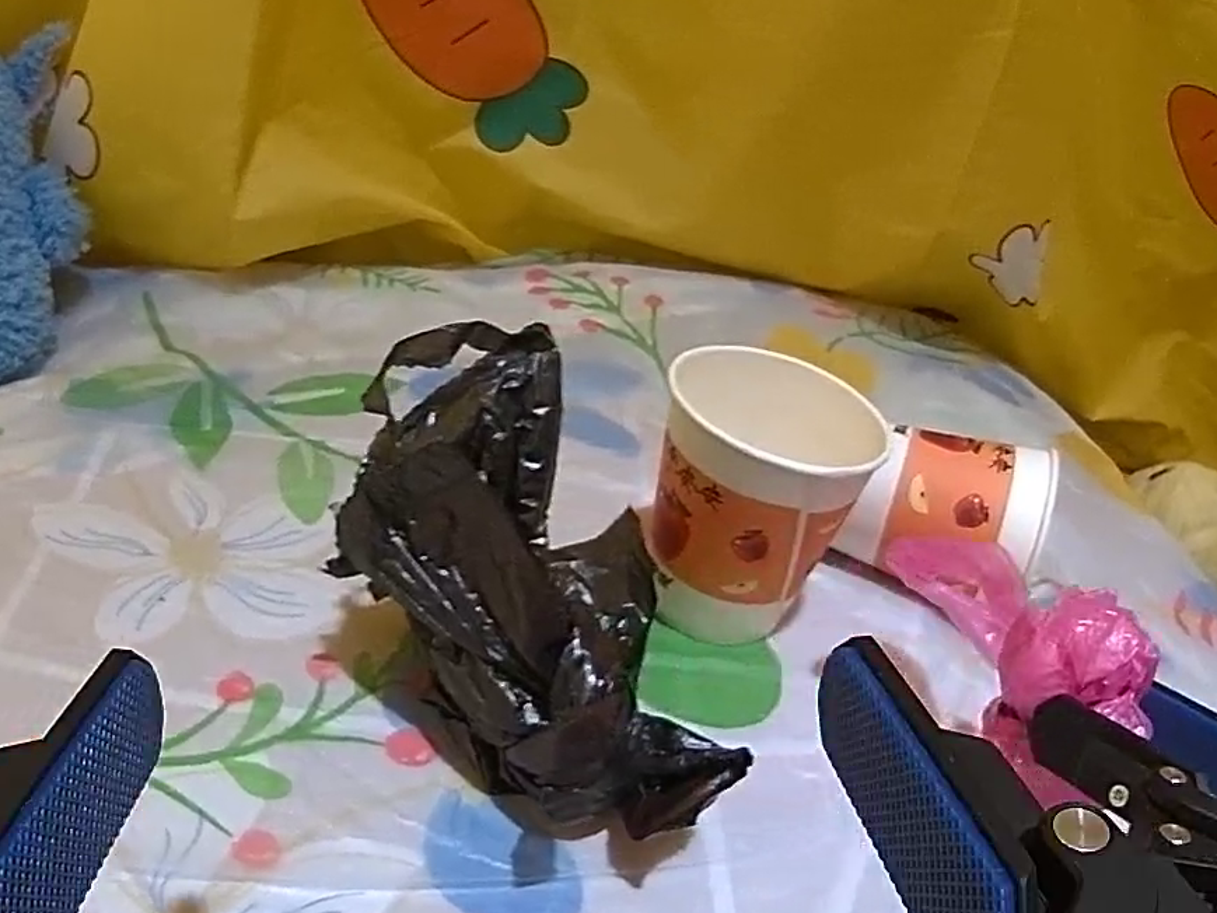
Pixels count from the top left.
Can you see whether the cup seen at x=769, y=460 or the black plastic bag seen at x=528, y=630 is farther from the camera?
Farther: the cup
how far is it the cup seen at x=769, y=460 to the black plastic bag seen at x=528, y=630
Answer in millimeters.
About 85 millimeters.
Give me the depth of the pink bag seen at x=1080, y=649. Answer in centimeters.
About 16.3 centimeters from the camera.
